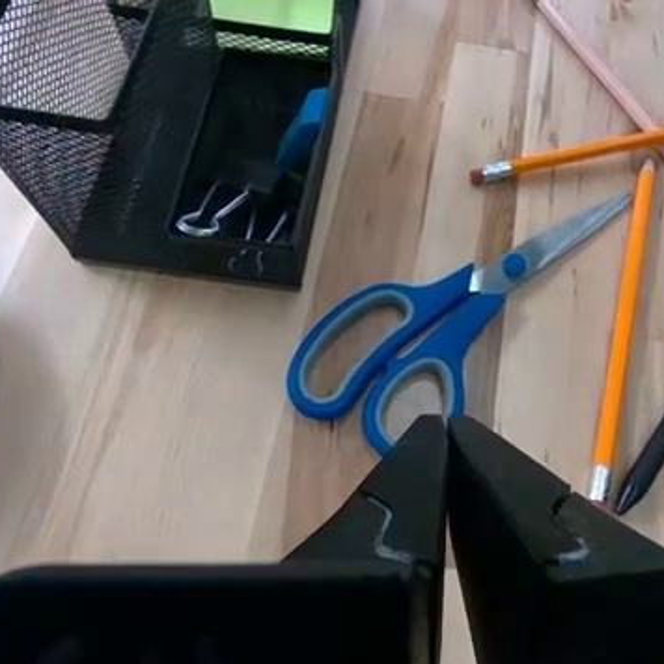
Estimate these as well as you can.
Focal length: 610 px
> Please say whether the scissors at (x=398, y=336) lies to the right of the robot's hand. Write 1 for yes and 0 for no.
0
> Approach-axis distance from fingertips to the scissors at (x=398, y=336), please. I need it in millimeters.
147 mm
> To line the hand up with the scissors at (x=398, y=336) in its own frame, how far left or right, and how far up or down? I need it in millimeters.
12 mm to the left and 31 mm down
